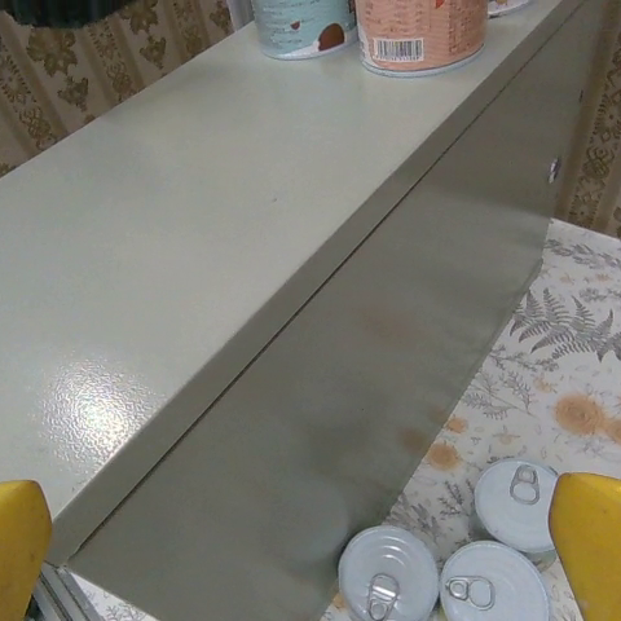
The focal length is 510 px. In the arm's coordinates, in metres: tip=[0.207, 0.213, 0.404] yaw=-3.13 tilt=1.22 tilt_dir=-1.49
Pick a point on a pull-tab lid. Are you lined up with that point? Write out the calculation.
Pull-tab lid: pixel (388, 576)
Going straight down, the gripper lands at: (329, 572)
Gap right in the picture ≈ 0.010 m
Gap up in the picture ≈ 0.081 m
Picture right, in the arm's axes = (cos(yaw), sin(yaw)) = (cos(-3.13), sin(-3.13)) = (-1.000, -0.012)
Picture up, in the arm's axes = (-sin(yaw), cos(yaw)) = (0.012, -1.000)
Move = gap right * picture right + gap up * picture up = 0.010 * (-1.000, -0.012) + 0.081 * (0.012, -1.000) = (-0.009, -0.081) m
Goal = tip + move = (0.207, 0.213) + (-0.009, -0.081) = (0.198, 0.132) m
Length of the move = sqrt((-0.009)^2 + (-0.081)^2) = 0.081 m
Lined up (within 0.02 m)? 0.081 >= 0.02, so no
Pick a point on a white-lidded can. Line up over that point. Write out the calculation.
White-lidded can: pixel (515, 488)
Going straight down, the gripper lands at: (329, 572)
Gap right in the picture ≈ 0.121 m
Gap up in the picture ≈ 0.140 m
Picture right, in the arm's axes = (cos(yaw), sin(yaw)) = (cos(-3.13), sin(-3.13)) = (-1.000, -0.012)
Picture up, in the arm's axes = (-sin(yaw), cos(yaw)) = (0.012, -1.000)
Move = gap right * picture right + gap up * picture up = 0.121 * (-1.000, -0.012) + 0.140 * (0.012, -1.000) = (-0.119, -0.141) m
Goal = tip + move = (0.207, 0.213) + (-0.119, -0.141) = (0.088, 0.072) m
Length of the move = sqrt((-0.119)^2 + (-0.141)^2) = 0.185 m
Lined up before the move (within 0.02 m)? 0.185 >= 0.02, so no
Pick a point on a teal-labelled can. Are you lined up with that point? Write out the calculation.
Teal-labelled can: pixel (296, 29)
Going straight down, the gripper lands at: (329, 572)
Gap right in the picture ≈ 0.002 m
Gap up in the picture ≈ 0.313 m
Picture right, in the arm's axes = (cos(yaw), sin(yaw)) = (cos(-3.13), sin(-3.13)) = (-1.000, -0.012)
Picture up, in the arm's axes = (-sin(yaw), cos(yaw)) = (0.012, -1.000)
Move = gap right * picture right + gap up * picture up = 0.002 * (-1.000, -0.012) + 0.313 * (0.012, -1.000) = (0.002, -0.313) m
Goal = tip + move = (0.207, 0.213) + (0.002, -0.313) = (0.209, -0.100) m
Length of the move = sqrt(0.002^2 + (-0.313)^2) = 0.313 m
Lined up (within 0.02 m)? 0.313 >= 0.02, so no
